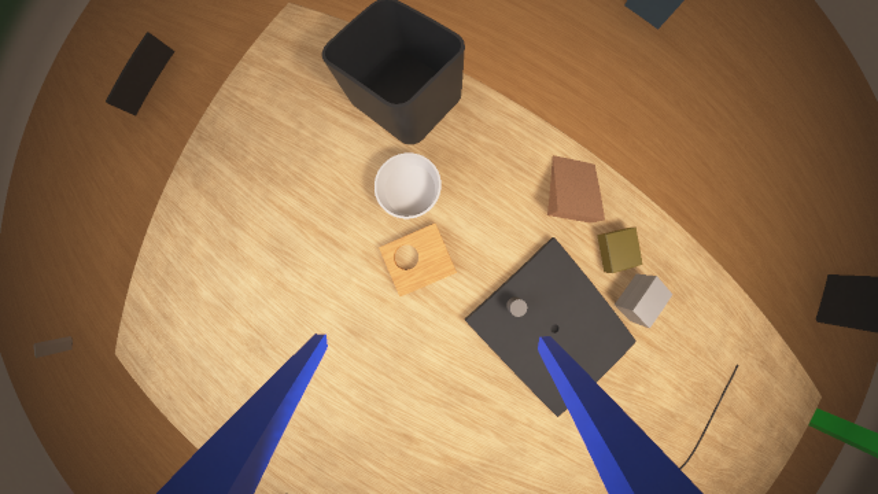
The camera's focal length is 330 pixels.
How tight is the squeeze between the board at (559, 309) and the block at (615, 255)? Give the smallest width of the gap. 1 inch.
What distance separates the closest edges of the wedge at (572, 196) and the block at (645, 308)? 4 inches.
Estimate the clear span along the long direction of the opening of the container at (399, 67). 5 inches.
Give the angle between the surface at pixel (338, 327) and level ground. 0°.
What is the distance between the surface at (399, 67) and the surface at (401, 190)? 7 inches.
